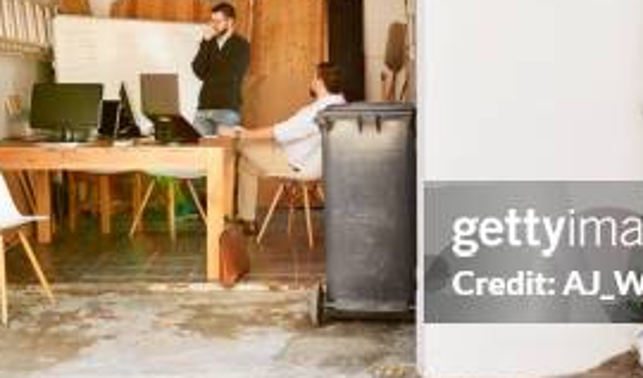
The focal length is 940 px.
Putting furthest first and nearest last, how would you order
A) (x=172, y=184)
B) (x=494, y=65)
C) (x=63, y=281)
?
1. (x=172, y=184)
2. (x=63, y=281)
3. (x=494, y=65)

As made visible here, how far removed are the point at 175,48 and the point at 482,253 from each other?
6.25 meters

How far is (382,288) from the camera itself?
16.2ft

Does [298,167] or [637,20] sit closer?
[637,20]

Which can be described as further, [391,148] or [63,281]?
[63,281]

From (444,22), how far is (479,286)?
117 cm

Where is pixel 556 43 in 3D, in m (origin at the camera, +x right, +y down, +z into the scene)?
(1.01, -0.63, 4.04)

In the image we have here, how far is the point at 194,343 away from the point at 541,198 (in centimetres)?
183

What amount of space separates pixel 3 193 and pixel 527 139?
9.06 feet

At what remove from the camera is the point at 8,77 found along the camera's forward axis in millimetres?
8100

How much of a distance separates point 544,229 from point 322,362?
1.16 meters

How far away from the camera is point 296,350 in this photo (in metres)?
4.56

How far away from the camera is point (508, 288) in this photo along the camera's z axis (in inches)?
165

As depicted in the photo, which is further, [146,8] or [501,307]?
[146,8]

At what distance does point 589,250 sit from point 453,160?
2.35 ft

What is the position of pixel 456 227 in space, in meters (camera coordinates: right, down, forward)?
(0.58, 0.16, 4.14)

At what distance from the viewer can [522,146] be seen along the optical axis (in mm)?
4074

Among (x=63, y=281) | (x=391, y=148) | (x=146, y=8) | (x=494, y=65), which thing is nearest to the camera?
(x=494, y=65)

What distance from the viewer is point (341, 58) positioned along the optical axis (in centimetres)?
1042

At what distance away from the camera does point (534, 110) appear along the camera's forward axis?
4.05m

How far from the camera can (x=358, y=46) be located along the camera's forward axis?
34.3 feet

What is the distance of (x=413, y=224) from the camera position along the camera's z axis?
4.93m

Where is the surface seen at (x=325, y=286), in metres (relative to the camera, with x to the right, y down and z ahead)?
(0.02, 0.51, 5.05)
